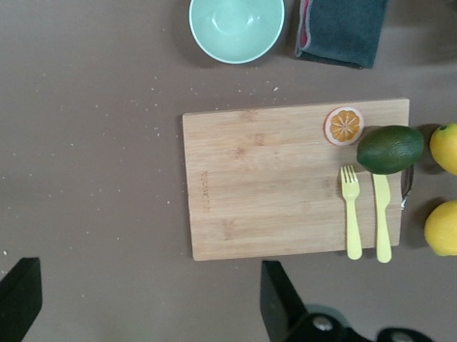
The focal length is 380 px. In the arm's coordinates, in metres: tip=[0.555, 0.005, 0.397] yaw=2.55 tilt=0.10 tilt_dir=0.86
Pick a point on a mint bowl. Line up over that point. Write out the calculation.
Mint bowl: pixel (237, 14)
Going straight down, the gripper lands at: (172, 115)
Gap right in the image: about 0.091 m
Gap up in the image: about 0.143 m
Image right, in the arm's axes = (cos(yaw), sin(yaw)) = (cos(2.55), sin(2.55)) = (-0.830, 0.558)
Image up, in the arm's axes = (-sin(yaw), cos(yaw)) = (-0.558, -0.830)
Move = gap right * image right + gap up * image up = 0.091 * (-0.830, 0.558) + 0.143 * (-0.558, -0.830) = (-0.155, -0.068) m
Goal = tip + move = (0.555, 0.005) + (-0.155, -0.068) = (0.400, -0.063) m
Length of the move = sqrt((-0.155)^2 + (-0.068)^2) = 0.169 m
Lined up before the move (within 0.02 m)? 0.169 >= 0.02, so no
